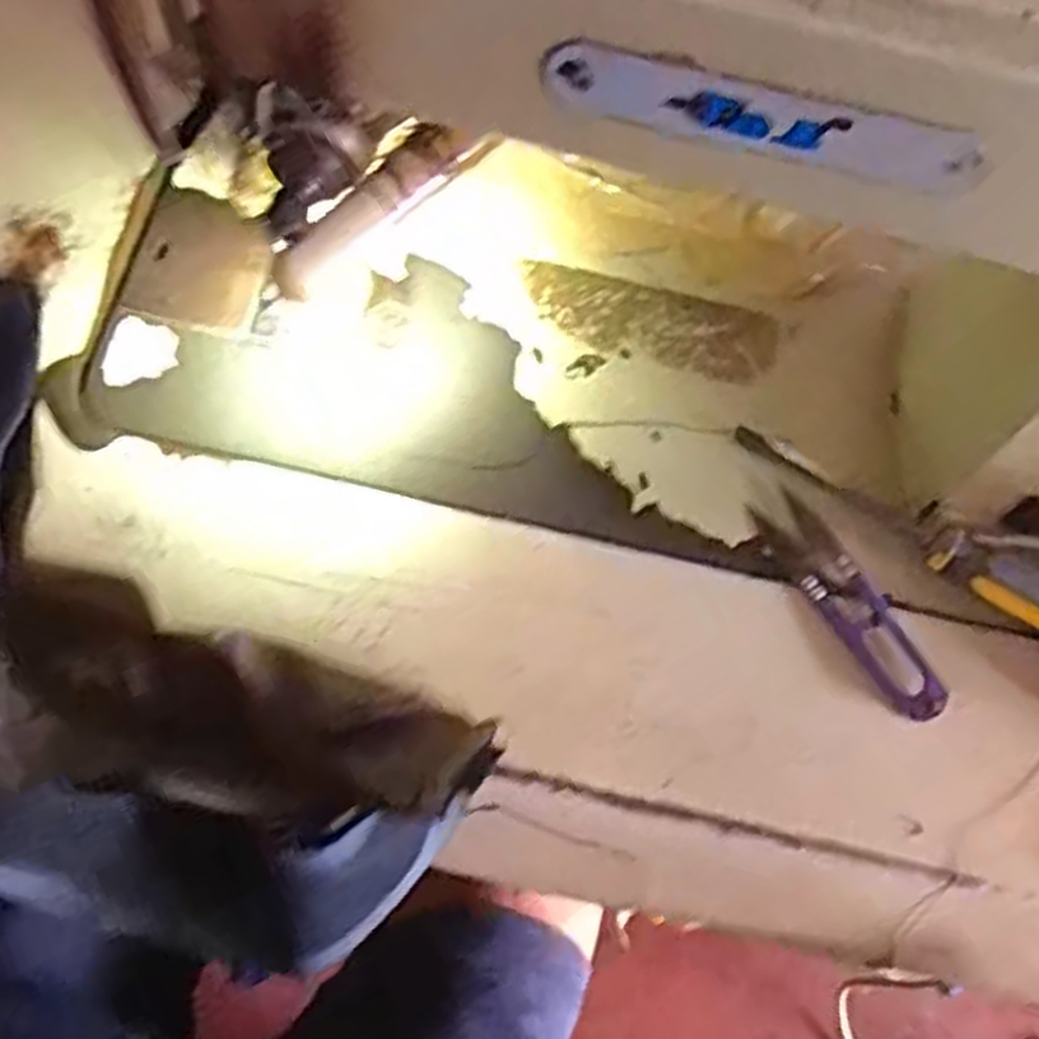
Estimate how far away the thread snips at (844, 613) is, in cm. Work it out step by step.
Endpoints: (754, 507), (924, 721)
Real size ≈ 10.4 cm
Size in pixels = √((924 - 754)² + (721 - 507)²) = 273 px
Focal length ≈ 1010 px
Depth = focal length × real size / size in pixels = 1010 × 10.4 / 273 = 38.5 cm
